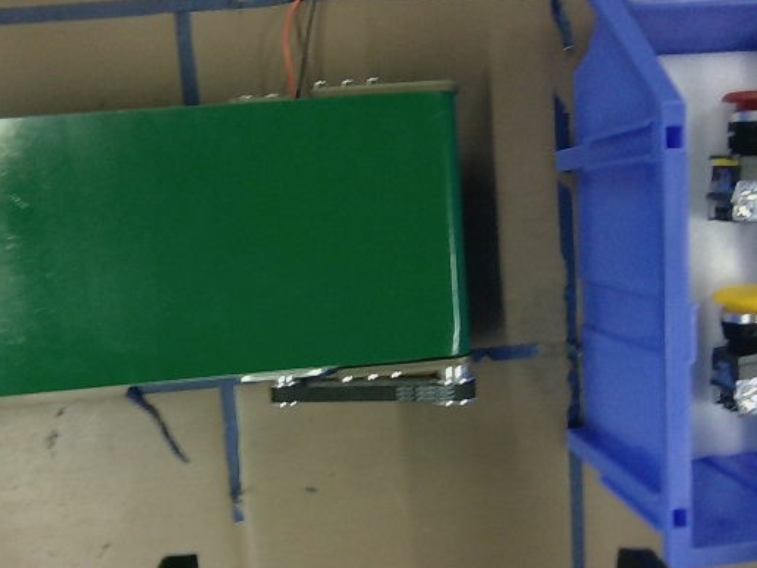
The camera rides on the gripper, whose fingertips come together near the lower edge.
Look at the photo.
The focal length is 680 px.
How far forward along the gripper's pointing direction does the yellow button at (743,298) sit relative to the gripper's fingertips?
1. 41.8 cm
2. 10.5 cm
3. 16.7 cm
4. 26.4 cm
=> 4. 26.4 cm
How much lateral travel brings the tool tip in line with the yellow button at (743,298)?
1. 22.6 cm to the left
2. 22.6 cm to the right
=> 2. 22.6 cm to the right
